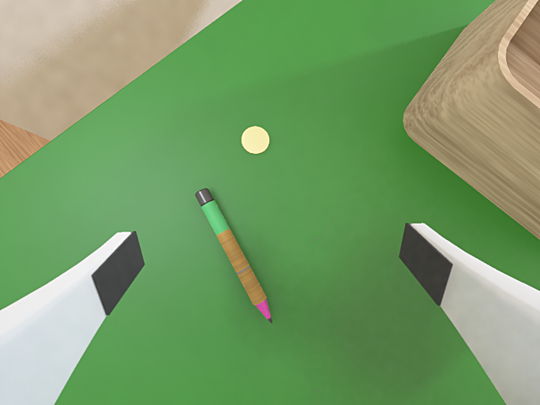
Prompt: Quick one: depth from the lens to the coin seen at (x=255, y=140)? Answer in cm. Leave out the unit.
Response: 19.9

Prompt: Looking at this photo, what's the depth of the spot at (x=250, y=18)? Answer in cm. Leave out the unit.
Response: 20.9

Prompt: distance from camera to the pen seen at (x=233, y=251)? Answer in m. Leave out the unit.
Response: 0.182

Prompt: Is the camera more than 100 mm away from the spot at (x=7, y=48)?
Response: Yes.

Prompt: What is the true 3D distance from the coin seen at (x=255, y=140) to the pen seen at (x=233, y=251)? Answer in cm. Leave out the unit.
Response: 8.5

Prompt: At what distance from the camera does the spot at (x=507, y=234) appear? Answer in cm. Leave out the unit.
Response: 21.2

